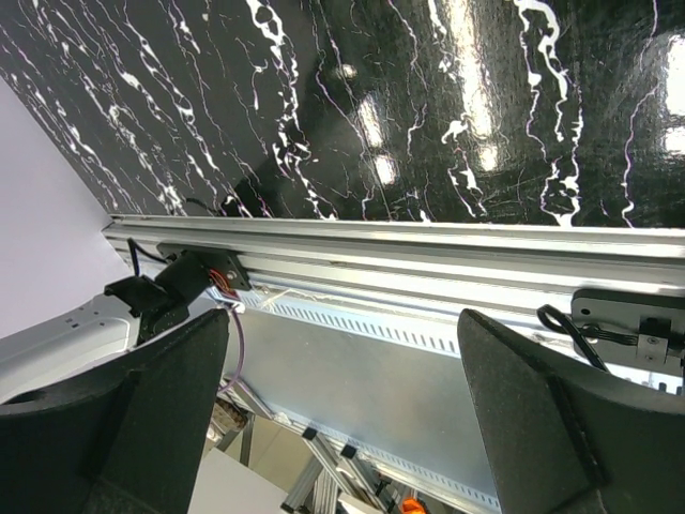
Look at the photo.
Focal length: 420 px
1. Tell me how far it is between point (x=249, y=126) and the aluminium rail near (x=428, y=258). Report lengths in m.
approx. 0.205 meters
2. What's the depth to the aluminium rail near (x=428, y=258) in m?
approx. 0.375 meters
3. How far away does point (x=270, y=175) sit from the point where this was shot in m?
approx. 0.420 meters
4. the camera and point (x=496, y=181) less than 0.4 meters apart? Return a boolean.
true
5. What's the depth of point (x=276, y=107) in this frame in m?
approx. 0.356 meters
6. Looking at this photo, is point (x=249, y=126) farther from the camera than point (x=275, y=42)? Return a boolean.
true
